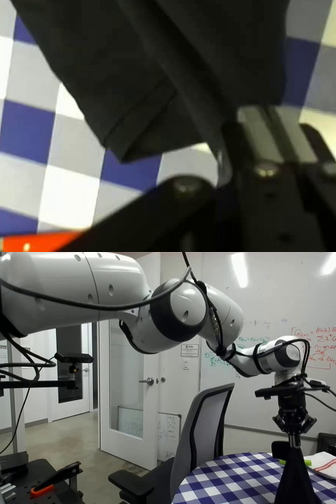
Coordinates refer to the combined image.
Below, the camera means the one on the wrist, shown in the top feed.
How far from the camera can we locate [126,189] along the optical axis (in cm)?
39.9

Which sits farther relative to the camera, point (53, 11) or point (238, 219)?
point (53, 11)

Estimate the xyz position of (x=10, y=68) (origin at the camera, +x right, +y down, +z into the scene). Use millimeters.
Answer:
(-112, -42, 395)

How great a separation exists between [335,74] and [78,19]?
0.17 meters

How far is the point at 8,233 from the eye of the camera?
1.424ft

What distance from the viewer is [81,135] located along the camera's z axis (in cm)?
39.6

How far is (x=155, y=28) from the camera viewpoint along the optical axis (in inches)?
12.25

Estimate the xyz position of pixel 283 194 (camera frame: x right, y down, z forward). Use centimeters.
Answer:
(2.4, 1.4, 12.0)

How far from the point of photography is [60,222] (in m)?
0.42

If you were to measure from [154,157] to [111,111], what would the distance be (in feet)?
0.15

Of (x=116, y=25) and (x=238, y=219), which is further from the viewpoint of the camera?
(x=116, y=25)

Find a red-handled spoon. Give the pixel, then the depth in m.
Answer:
[38,242], 0.421 m

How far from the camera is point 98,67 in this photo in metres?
0.37

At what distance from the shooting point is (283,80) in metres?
0.33

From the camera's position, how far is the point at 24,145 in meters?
0.41

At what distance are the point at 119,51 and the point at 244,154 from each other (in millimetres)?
229

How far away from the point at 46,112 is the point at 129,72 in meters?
0.07

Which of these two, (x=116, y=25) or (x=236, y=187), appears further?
(x=116, y=25)
